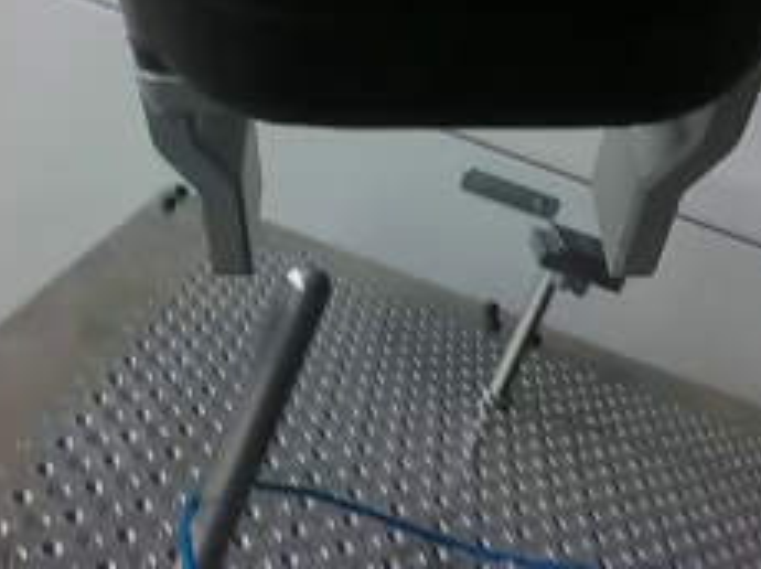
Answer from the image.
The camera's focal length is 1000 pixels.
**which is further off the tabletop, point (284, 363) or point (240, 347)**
point (284, 363)

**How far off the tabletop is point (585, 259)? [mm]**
111

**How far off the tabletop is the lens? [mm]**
231

